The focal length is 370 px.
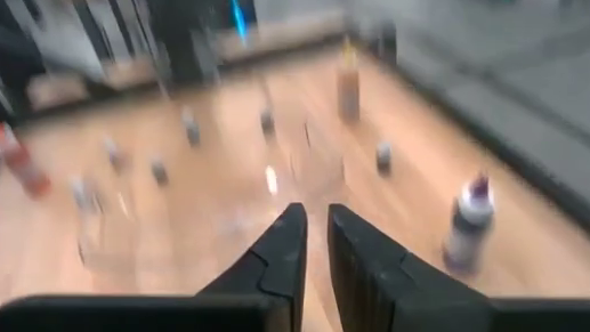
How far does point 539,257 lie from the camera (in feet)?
1.233

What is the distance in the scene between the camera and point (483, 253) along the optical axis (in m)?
0.386

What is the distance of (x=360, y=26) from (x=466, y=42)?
6.749ft

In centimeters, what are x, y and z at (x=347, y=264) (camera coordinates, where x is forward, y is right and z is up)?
(8.6, 1.2, -2.3)

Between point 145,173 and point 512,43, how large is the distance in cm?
261.6

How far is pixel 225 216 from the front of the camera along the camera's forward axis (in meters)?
0.459

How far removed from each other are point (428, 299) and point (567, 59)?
9.022 feet

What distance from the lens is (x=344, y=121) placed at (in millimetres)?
574

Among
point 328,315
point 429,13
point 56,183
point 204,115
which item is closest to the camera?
point 328,315

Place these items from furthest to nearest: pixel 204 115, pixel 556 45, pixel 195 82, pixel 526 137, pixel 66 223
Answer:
pixel 556 45 > pixel 526 137 > pixel 195 82 > pixel 204 115 > pixel 66 223

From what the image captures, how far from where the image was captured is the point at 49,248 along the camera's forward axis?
44.8 centimetres

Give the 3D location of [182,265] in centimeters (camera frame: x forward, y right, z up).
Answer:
(41.1, -12.7, -11.1)

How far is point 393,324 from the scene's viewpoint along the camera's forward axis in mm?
63

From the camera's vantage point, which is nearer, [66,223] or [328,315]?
[328,315]

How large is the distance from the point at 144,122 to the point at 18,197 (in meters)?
0.215

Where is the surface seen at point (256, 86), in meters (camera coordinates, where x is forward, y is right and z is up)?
(0.680, -0.072, 0.147)

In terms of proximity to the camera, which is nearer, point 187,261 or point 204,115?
point 187,261

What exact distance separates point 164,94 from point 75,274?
0.380 metres

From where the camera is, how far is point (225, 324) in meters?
0.035

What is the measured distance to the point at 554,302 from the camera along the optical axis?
3.5 centimetres

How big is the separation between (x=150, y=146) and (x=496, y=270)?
496 millimetres

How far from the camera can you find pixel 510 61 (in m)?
2.259

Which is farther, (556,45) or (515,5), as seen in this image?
(515,5)
